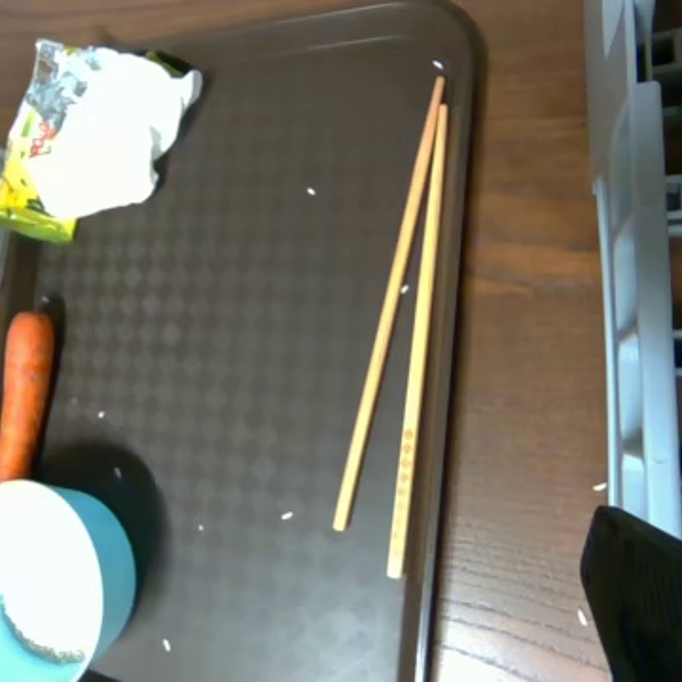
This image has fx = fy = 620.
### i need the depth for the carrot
39.1 cm

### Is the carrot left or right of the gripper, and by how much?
Left 15.5 cm

